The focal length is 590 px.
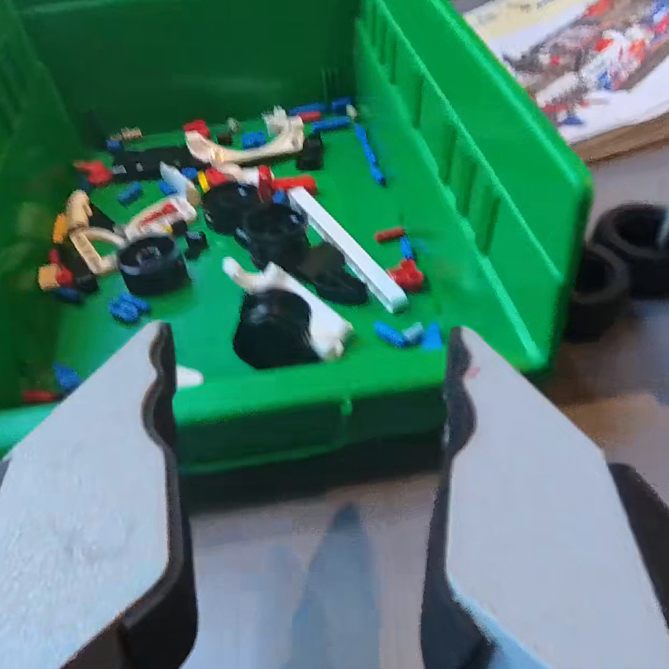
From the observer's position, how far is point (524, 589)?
0.230ft

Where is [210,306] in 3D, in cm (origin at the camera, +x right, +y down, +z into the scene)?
(-5.9, -1.2, 27.6)

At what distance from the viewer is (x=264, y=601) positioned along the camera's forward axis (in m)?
0.18

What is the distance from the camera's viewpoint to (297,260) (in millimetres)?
287

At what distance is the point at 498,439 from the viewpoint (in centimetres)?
9.5

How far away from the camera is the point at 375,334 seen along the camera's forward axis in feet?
0.86

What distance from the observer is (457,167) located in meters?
0.23

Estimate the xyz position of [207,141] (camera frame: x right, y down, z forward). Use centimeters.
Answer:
(-7.6, -11.1, 35.5)

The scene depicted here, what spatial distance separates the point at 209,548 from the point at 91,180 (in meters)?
0.25

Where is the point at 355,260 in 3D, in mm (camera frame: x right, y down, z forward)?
(9, -33, 282)

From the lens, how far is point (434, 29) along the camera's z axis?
0.822 feet

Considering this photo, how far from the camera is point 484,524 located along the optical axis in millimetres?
79

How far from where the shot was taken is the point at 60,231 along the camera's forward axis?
12.45 inches
